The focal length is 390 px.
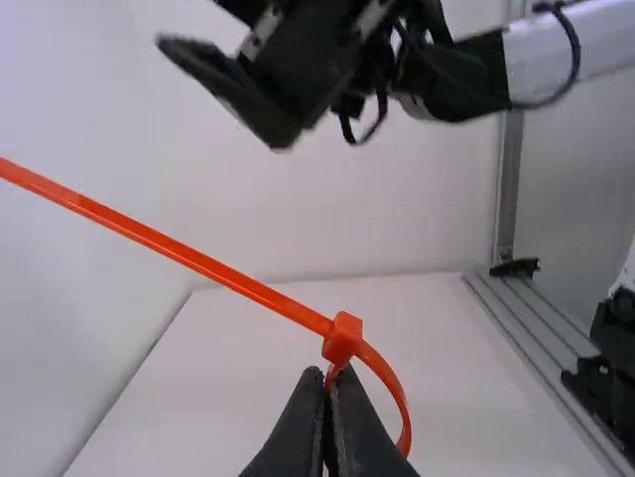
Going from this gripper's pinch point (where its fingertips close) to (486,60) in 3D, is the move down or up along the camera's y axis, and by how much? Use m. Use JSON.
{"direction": "up", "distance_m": 0.164}

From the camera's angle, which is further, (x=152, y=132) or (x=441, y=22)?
(x=152, y=132)

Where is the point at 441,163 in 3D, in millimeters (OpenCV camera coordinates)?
(268, -183, 901)

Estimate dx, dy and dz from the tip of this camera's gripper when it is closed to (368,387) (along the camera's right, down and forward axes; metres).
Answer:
(0.066, 0.192, 0.512)

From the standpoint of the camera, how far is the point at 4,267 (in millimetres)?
460

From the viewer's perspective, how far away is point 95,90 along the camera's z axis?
672 millimetres

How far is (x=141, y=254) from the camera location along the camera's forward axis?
2.568 feet

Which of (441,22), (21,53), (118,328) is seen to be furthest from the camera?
(118,328)

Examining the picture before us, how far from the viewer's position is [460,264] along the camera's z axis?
990 mm

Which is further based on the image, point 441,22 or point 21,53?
point 21,53

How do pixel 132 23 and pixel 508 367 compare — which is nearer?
pixel 508 367

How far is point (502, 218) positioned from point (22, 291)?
91.3 centimetres

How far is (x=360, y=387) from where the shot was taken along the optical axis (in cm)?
7.9

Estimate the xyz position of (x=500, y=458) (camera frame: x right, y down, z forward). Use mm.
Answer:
(213, 263, 467)

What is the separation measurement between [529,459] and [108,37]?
960 millimetres

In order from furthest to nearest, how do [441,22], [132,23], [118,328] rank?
[132,23], [118,328], [441,22]

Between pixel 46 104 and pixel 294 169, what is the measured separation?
0.485 meters

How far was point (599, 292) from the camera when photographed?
996 mm

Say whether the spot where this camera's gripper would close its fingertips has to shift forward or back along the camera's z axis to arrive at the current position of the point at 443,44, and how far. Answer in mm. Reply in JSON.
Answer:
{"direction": "forward", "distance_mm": 173}

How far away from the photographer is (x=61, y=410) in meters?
0.528

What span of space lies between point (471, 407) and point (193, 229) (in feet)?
2.379

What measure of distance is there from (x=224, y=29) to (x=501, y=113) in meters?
0.621

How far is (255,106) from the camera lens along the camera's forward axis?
180 mm

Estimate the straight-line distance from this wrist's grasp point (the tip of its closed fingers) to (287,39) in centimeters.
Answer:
18.4

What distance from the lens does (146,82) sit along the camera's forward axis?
2.763 ft

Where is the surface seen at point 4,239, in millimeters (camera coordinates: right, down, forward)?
(-389, -3, 464)

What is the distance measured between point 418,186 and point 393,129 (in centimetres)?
14.6
